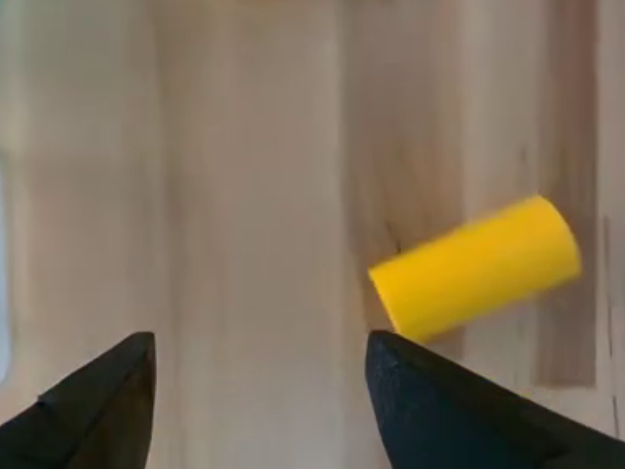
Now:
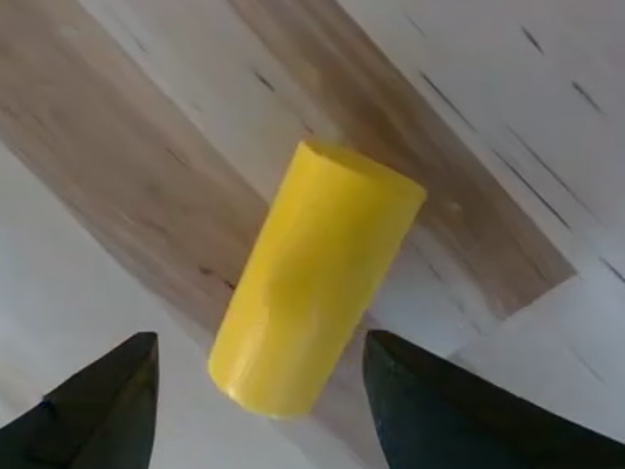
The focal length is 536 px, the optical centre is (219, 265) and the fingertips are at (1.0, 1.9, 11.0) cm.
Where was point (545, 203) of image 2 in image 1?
[609, 335]
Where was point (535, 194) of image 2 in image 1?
[609, 326]
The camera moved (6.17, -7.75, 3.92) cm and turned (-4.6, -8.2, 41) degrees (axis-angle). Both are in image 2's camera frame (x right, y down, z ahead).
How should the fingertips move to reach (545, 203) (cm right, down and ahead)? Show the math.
Match in image 1: (609, 335)
Lens distortion: small
With the camera's turn undone = (609, 335) rotated by (4.6, 8.2, -41) degrees = (667, -38)
Disparity in y = -38 - 203 = -241 px
Pixels from centre = -38 - 265 = -303 px
Depth = (focal length * move down - pixels from centre * move ahead) / disparity = (536 * (-7.75) - (-303) * 3.92) / (-241) = (-4154 - (-1187.76)) / (-241) = -2966.24 / (-241) = 12.3 cm
Right of the camera = (x - centre x) * depth / focal length = (545 - 219) * 12.3 / 536 = 7.5 cm
Down from the camera = (y - centre y) * depth / focal length = (203 - 265) * 12.3 / 536 = -1.4 cm
Offset = (right, down, depth) - fingertips = (7.5, -1.4, 12.3) - (1.0, 1.9, 11.0) = (6.5, -3.3, 1.3) cm
Is that point where the fingertips would close? no
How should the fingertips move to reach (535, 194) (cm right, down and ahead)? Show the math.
Match in image 1: (609, 326)
Lens distortion: small
With the camera's turn undone = (609, 326) rotated by (4.6, 8.2, -41) degrees = (660, -46)
Disparity in y = -46 - 194 = -240 px
Pixels from centre = -46 - 265 = -311 px
Depth = (focal length * move down - pixels from centre * move ahead) / disparity = (536 * (-7.75) - (-311) * 3.92) / (-240) = (-4154 - (-1219.12)) / (-240) = -2934.88 / (-240) = 12.2 cm
Right of the camera = (x - centre x) * depth / focal length = (535 - 219) * 12.2 / 536 = 7.2 cm
Down from the camera = (y - centre y) * depth / focal length = (194 - 265) * 12.2 / 536 = -1.6 cm
Offset = (right, down, depth) - fingertips = (7.2, -1.6, 12.2) - (1.0, 1.9, 11.0) = (6.2, -3.5, 1.2) cm
Is that point where the fingertips would close? no
